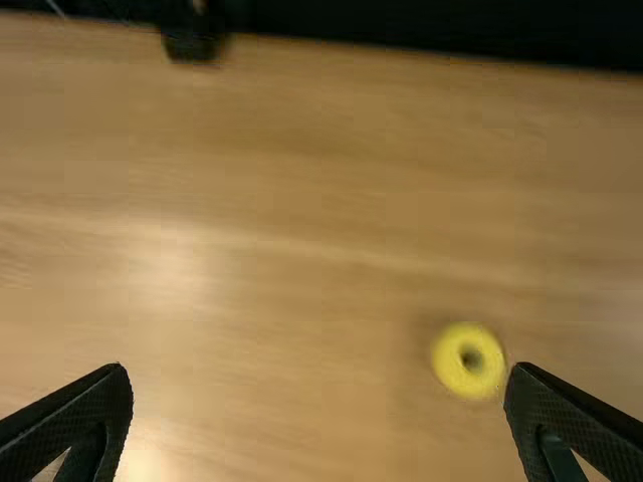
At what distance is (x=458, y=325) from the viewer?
0.888 ft

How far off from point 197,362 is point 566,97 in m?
0.412

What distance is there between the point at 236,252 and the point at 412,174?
6.52 inches

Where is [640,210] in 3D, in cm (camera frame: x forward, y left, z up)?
(32.6, -27.5, 2.8)

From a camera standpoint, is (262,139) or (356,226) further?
(262,139)

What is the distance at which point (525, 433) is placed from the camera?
85 mm

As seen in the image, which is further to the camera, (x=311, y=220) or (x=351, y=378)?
(x=311, y=220)

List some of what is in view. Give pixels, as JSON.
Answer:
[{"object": "yellow ring", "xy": [451, 365]}]

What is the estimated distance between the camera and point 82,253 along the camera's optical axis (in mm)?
316

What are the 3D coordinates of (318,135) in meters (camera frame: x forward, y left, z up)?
(0.360, -0.003, 0.100)

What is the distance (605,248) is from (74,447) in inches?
14.54

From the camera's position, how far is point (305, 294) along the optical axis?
30.0 cm

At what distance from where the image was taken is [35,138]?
0.364m

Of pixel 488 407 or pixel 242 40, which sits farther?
pixel 242 40

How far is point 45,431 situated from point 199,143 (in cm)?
32.2

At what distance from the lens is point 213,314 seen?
0.966ft

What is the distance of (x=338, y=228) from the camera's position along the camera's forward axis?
322 mm

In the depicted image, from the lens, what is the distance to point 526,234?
0.318 m
